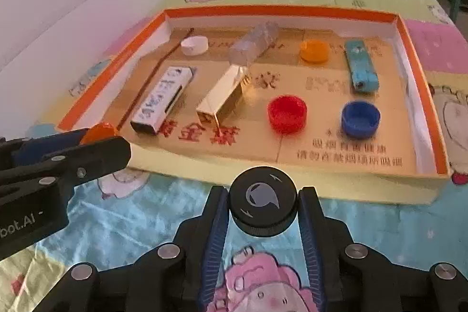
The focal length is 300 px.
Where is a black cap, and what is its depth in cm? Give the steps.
Pixel: (264, 195)
Edges: (263, 166), (263, 236)
Apparent size = 236 - 166 = 70 px
True size ≈ 3.0 cm
Depth = focal length · true size / apparent size = 300 · 3.0 / 70 = 12.9 cm
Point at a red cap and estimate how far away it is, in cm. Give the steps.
Pixel: (288, 111)
Edges: (268, 114), (306, 114)
Apparent size = 306 - 268 = 38 px
True size ≈ 3.0 cm
Depth = focal length · true size / apparent size = 300 · 3.0 / 38 = 23.7 cm
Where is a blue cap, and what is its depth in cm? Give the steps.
Pixel: (359, 115)
Edges: (341, 118), (380, 120)
Apparent size = √((380 - 341)² + (120 - 118)²) = 39 px
True size ≈ 3.0 cm
Depth = focal length · true size / apparent size = 300 · 3.0 / 39 = 23.1 cm
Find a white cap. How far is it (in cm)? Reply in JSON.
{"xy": [197, 44], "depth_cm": 31.1}
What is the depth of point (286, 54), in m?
0.301
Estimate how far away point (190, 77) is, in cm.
27.9
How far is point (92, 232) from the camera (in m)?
0.172
